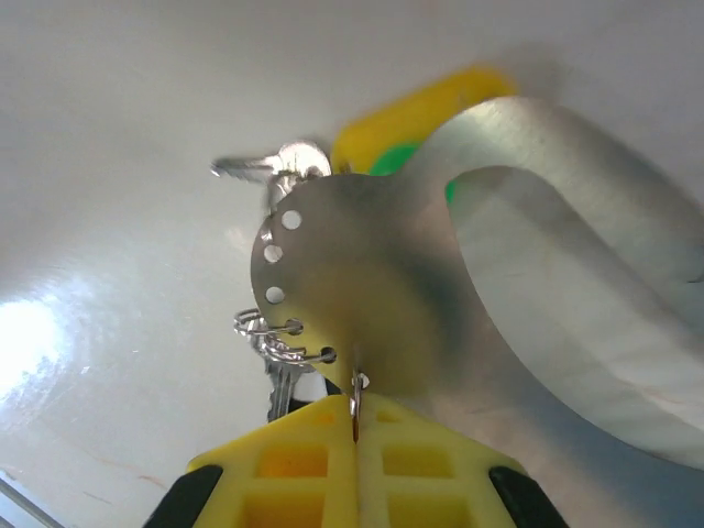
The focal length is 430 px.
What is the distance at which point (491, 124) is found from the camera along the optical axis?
0.327ft

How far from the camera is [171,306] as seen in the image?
15.4 cm

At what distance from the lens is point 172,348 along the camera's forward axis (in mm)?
160

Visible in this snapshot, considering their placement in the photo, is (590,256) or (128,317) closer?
(590,256)

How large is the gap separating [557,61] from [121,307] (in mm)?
161

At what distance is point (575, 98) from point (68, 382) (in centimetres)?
21.3

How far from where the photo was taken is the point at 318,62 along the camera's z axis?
114 millimetres

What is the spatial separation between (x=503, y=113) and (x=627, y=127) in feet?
0.093

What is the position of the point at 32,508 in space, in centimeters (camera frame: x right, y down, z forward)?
(-16.7, 12.9, 22.6)

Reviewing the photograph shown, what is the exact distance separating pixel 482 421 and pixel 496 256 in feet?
0.153

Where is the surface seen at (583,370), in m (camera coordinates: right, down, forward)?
(0.063, 0.029, 0.117)

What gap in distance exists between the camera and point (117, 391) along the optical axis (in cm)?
17.7

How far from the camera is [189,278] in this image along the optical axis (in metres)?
0.148

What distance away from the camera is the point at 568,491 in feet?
0.410

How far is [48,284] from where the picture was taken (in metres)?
0.171

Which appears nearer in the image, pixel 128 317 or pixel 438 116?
pixel 438 116

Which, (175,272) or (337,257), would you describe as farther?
(175,272)
